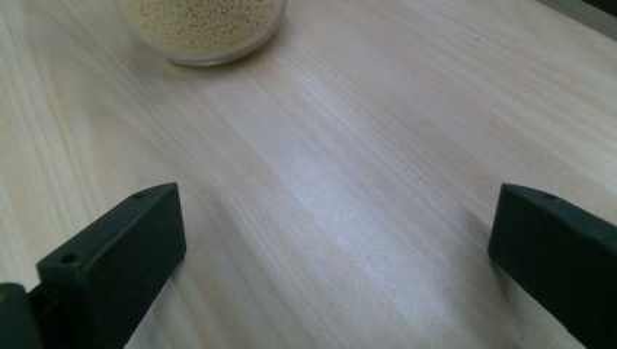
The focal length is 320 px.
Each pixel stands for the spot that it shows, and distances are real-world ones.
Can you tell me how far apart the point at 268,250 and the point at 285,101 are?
7.8 cm

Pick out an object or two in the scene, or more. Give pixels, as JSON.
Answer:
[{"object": "pale jar", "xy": [202, 25]}]

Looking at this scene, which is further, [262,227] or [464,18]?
[464,18]

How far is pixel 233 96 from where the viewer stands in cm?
16.5

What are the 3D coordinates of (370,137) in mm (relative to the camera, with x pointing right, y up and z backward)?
(31, 18, -153)

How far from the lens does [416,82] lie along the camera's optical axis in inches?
6.66

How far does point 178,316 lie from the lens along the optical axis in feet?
0.338

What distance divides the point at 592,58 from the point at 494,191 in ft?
0.374

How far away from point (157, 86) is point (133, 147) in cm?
3.9

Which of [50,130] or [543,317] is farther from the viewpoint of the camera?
[50,130]

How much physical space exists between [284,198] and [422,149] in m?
0.070

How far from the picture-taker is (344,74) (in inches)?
6.72

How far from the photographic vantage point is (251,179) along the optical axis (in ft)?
0.470

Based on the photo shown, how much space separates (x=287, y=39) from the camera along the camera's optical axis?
0.605 feet

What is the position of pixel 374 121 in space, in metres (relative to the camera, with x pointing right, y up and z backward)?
(0.034, 0.027, -0.157)

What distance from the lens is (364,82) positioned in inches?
6.65

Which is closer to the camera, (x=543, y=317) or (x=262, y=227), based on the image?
(x=543, y=317)

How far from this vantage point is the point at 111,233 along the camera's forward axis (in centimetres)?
6.7
